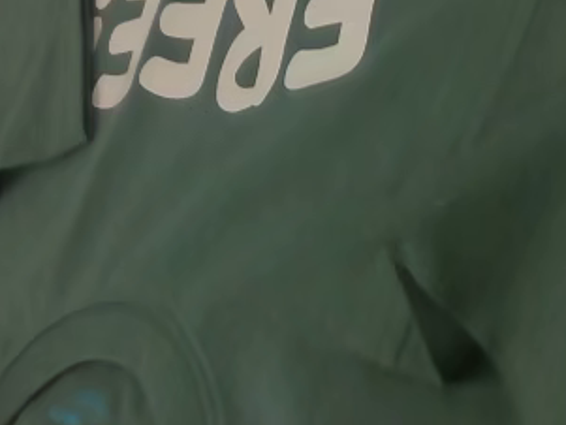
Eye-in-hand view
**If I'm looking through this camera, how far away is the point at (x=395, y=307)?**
28.3 centimeters

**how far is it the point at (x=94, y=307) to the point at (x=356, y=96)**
13.1 centimeters

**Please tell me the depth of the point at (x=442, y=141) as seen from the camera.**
28.8 centimeters

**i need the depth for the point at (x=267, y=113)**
35.3 centimeters

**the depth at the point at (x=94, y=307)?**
39.6 centimeters

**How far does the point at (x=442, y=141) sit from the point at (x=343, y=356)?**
6.1 centimeters

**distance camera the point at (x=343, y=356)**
29.3 centimeters

